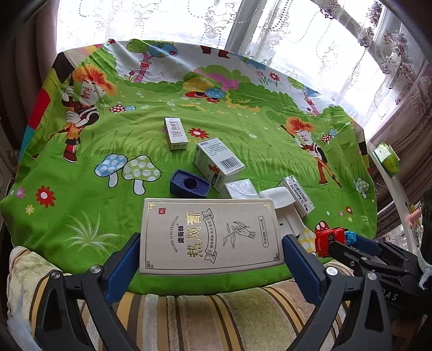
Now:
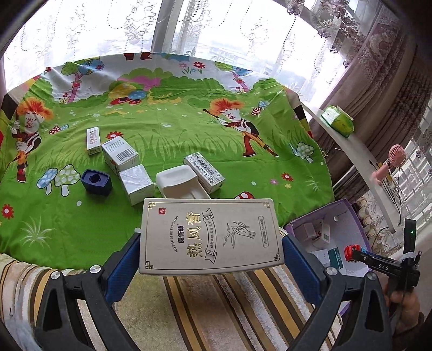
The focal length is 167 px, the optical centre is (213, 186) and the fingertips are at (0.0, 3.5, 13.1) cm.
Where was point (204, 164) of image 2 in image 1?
[299, 189]
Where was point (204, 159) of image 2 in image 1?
[298, 184]
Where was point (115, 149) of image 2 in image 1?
[217, 153]
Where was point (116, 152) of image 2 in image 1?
[218, 158]
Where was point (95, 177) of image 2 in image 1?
[190, 182]
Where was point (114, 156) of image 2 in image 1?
[217, 162]
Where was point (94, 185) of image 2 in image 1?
[191, 192]
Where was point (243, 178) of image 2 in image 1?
[320, 206]
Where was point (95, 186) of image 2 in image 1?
[191, 194]
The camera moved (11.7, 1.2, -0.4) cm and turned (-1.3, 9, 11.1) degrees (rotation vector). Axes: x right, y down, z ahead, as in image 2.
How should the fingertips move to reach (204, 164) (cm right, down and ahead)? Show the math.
Same point in image 1: (299, 189)
Lens distortion: too large to triangulate
Depth ≈ 28.1 cm
Right of the camera ≈ -1.4 cm
Down from the camera ≈ -3.8 cm
From the fingertips = (right, down, depth) - fingertips = (-1.4, -3.8, 28.1) - (0.0, 3.5, 13.1) = (-1.4, -7.3, 15.0) cm
Is that point where the fingertips would close? no
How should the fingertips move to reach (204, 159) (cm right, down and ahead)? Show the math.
Same point in image 1: (298, 184)
Lens distortion: too large to triangulate
Depth ≈ 28.8 cm
Right of the camera = (x - centre x) · depth / focal length = (204 - 213) · 28.8 / 167 = -1.6 cm
Down from the camera = (y - centre y) · depth / focal length = (159 - 186) · 28.8 / 167 = -4.7 cm
From the fingertips = (right, down, depth) - fingertips = (-1.6, -4.7, 28.8) - (0.0, 3.5, 13.1) = (-1.6, -8.2, 15.7) cm
Is that point where the fingertips would close? no
